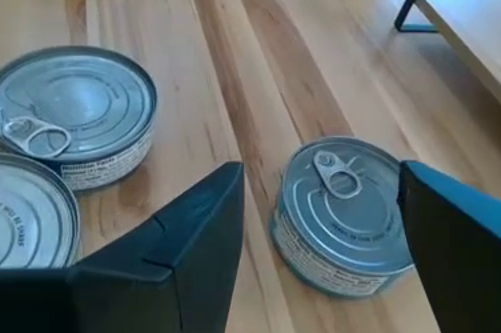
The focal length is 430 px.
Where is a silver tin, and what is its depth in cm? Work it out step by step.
Pixel: (341, 213)
Endpoints: (326, 137), (349, 297)
Size in the image = √((349 - 326)² + (297 - 137)²) = 162 px
Actual size ≈ 8.8 cm
Distance from the camera = focal length · actual size / size in the image = 430 · 8.8 / 162 = 23.4 cm
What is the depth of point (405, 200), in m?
0.101
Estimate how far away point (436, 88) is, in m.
0.386
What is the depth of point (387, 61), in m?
0.395
